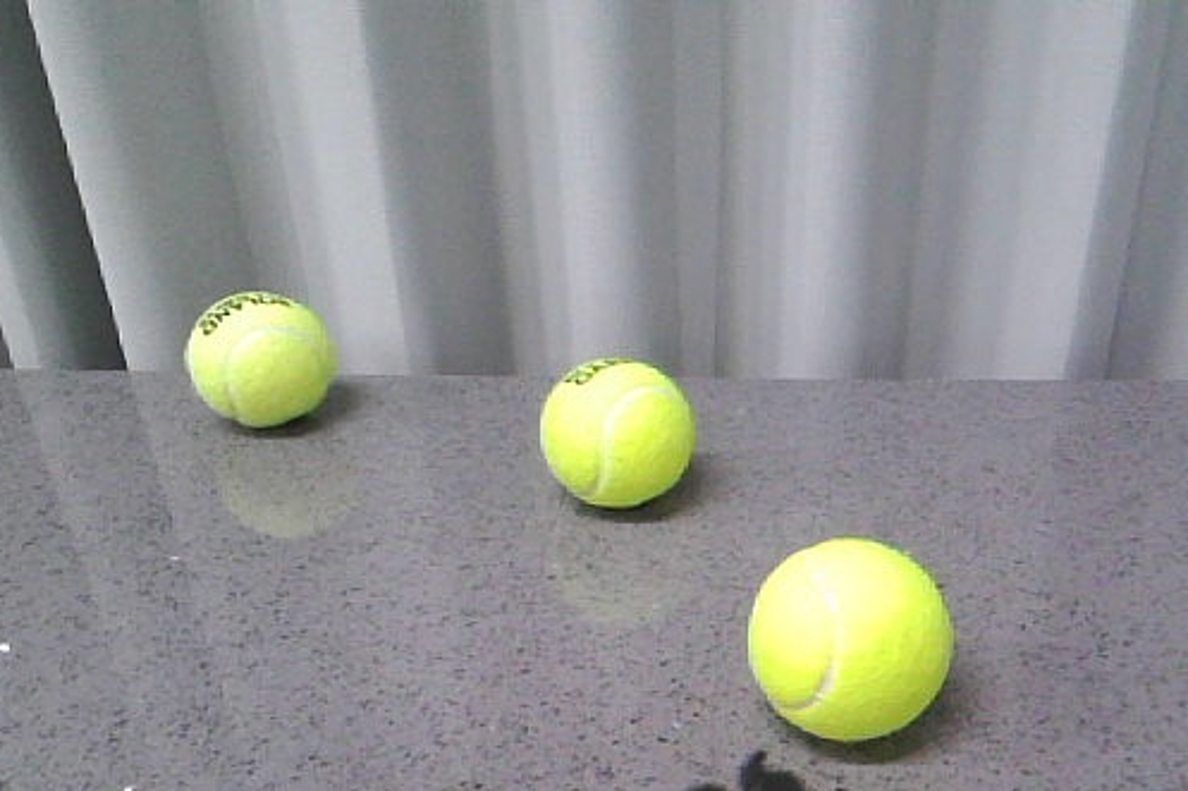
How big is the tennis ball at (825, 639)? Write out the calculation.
Actual span ≈ 6.6 cm
Endpoints: (749, 639), (952, 639)
Span in the image = 952 - 749 = 203 px
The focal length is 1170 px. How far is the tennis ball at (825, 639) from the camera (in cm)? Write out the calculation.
Distance = focal length · actual span / span in the image = 1170 · 6.6 / 203 = 38.0 cm
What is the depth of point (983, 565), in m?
0.498
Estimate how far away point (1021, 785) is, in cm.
37.7
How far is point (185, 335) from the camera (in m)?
0.675
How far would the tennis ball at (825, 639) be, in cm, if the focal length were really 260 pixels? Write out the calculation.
Distance = focal length · actual span / span in the image = 260 · 6.6 / 203 = 8.5 cm
